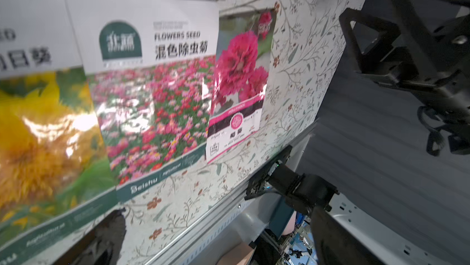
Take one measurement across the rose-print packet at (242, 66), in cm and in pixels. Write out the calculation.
Real size ≈ 17.9 cm
Endpoints: (234, 146), (248, 12)
Size in the image = sqrt((248 - 234)^2 + (146 - 12)^2) = 135 px
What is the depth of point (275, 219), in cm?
84.5
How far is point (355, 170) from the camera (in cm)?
64.6
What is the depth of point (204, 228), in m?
0.372
